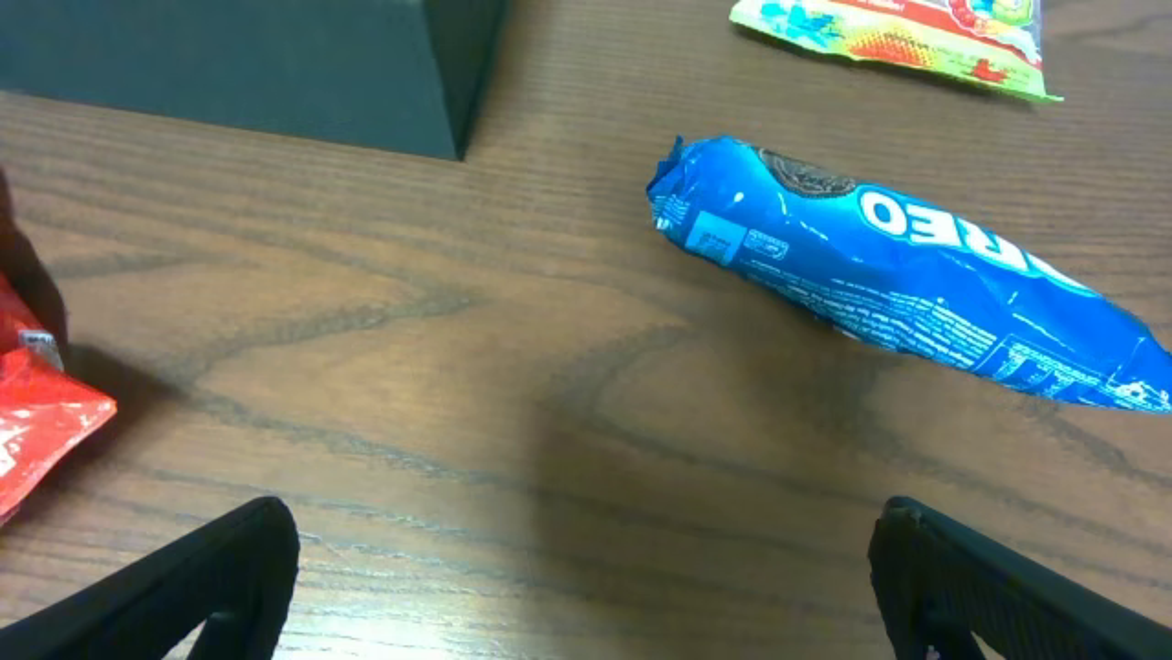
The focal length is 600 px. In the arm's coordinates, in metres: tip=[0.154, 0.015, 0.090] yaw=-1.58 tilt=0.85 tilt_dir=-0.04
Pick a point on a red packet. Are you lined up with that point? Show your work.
Red packet: at (55, 411)
Where the gripper would land, going straight down: (568, 568)
Error right in the image ≈ -0.150 m
Error up in the image ≈ 0.039 m
Image right, in the arm's axes = (cos(yaw), sin(yaw)) = (cos(-1.58), sin(-1.58)) = (-0.009, -1.000)
Image up, in the arm's axes = (-sin(yaw), cos(yaw)) = (1.000, -0.009)
Move = error right × image right + error up × image up = -0.150 × (-0.009, -1.000) + 0.039 × (1.000, -0.009) = (0.040, 0.150) m
Goal = tip + move = (0.154, 0.015) + (0.040, 0.150) = (0.194, 0.165) m
Length of the move = √(0.040² + 0.150²) = 0.155 m
Lined up (within 0.02 m)? 0.155 ≥ 0.02, so no
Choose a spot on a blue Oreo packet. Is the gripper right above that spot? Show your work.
Blue Oreo packet: at (909, 275)
Where the gripper would land, going straight down: (568, 568)
Error right in the image ≈ 0.108 m
Error up in the image ≈ 0.087 m
Image right, in the arm's axes = (cos(yaw), sin(yaw)) = (cos(-1.58), sin(-1.58)) = (-0.009, -1.000)
Image up, in the arm's axes = (-sin(yaw), cos(yaw)) = (1.000, -0.009)
Move = error right × image right + error up × image up = 0.108 × (-0.009, -1.000) + 0.087 × (1.000, -0.009) = (0.086, -0.109) m
Goal = tip + move = (0.154, 0.015) + (0.086, -0.109) = (0.240, -0.094) m
Length of the move = √(0.086² + (-0.109)²) = 0.139 m
Lined up (within 0.02 m)? 0.139 ≥ 0.02, so no
